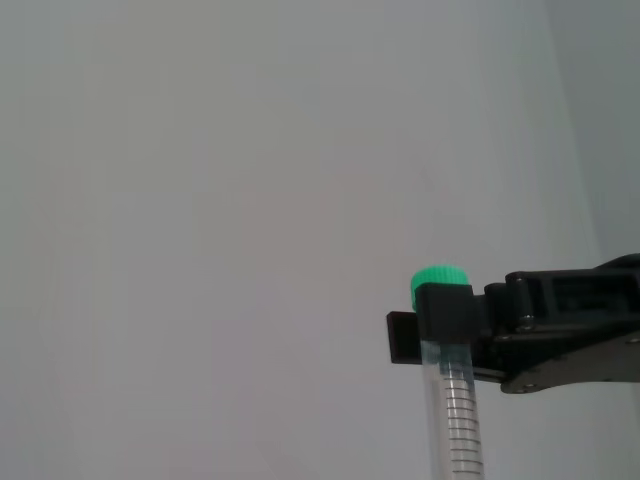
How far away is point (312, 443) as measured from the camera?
435 mm

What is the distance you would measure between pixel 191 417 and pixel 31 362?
10.7 centimetres

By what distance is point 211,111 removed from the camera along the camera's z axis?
0.473 metres

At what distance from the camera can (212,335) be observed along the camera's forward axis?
429 millimetres

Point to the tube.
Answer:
[455, 400]

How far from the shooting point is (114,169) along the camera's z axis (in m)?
0.435

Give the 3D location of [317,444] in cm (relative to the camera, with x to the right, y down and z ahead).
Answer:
(0.3, 14.4, 43.6)

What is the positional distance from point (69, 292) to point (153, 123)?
0.453 feet

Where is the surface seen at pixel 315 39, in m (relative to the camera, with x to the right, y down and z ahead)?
(0.002, -0.174, 0.525)

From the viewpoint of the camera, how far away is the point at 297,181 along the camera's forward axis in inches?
19.09

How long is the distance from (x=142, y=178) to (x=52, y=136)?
2.57 inches

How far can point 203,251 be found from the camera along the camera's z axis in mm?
443

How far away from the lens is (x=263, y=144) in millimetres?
482

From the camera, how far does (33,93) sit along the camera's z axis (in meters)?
0.429

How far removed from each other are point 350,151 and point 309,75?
7.3 centimetres
